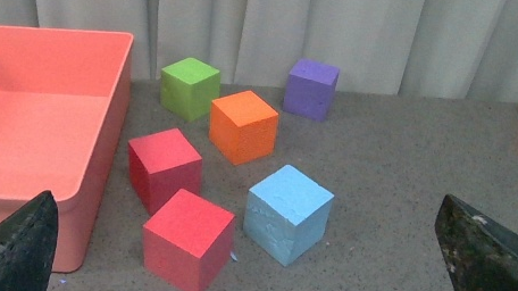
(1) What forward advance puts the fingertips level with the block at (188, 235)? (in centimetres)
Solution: The block at (188, 235): 20.6cm.
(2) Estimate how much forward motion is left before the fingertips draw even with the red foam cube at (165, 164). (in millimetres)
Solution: Close to 297mm.
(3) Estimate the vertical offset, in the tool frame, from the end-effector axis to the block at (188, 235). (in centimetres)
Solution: Move 20.4cm down.
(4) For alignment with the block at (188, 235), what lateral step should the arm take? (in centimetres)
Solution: Estimate: 2.2cm to the left.
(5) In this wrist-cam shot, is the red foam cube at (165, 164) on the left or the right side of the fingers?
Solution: Left for the red foam cube at (165, 164).
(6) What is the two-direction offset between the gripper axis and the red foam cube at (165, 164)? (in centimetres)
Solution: Move 4.6cm to the left and 19.4cm down.
